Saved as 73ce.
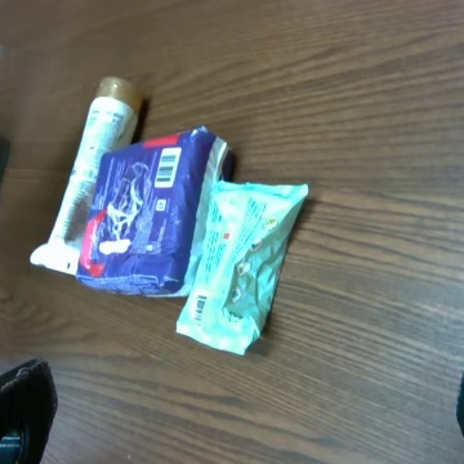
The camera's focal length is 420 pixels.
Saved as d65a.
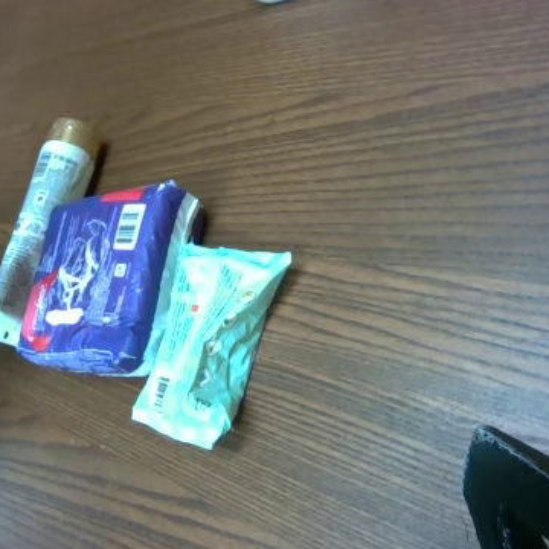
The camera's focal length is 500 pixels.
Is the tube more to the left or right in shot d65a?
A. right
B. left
B
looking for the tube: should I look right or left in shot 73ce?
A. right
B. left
B
